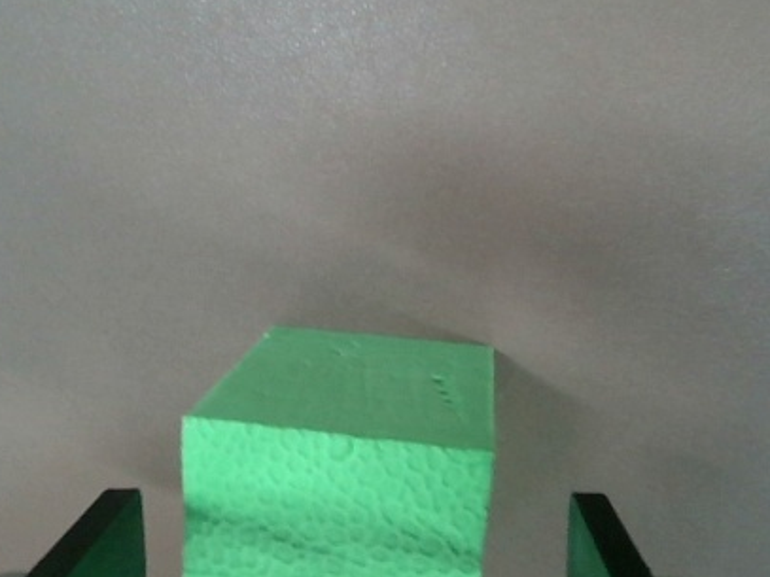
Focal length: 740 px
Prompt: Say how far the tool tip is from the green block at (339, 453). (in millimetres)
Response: 36 millimetres

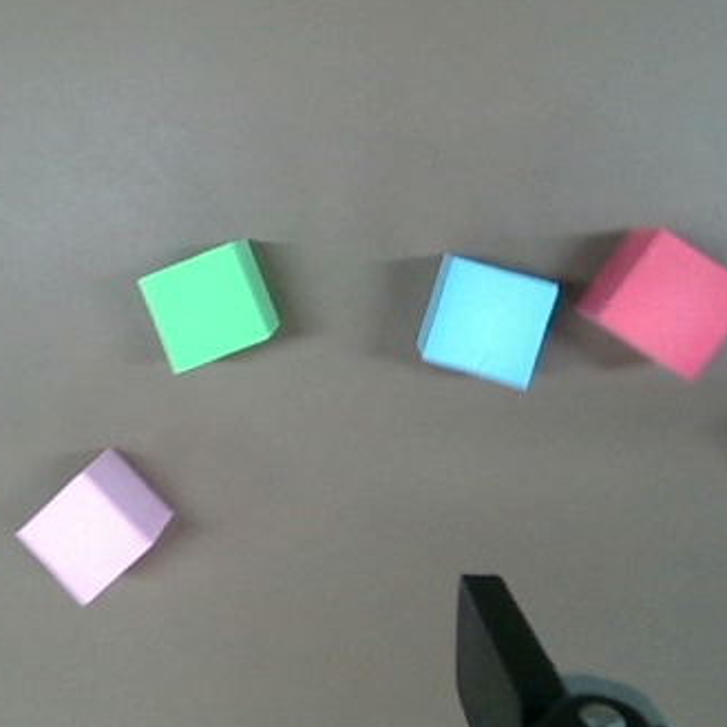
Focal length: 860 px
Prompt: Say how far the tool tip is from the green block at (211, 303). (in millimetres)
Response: 339 millimetres

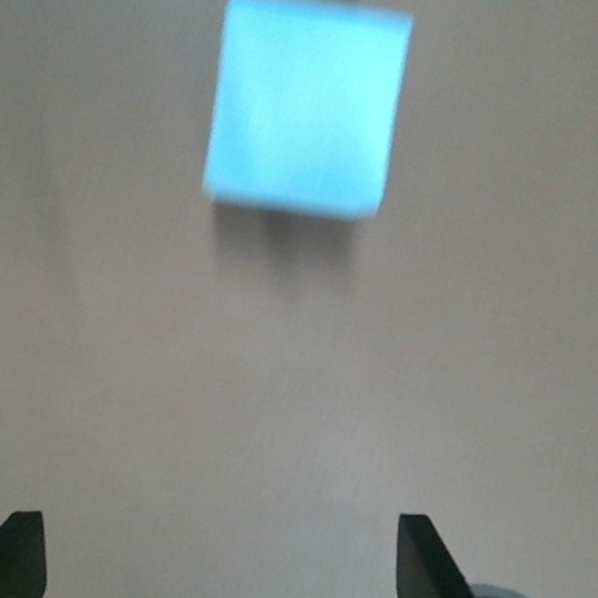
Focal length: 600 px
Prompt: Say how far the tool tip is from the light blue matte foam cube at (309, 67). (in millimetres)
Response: 151 millimetres

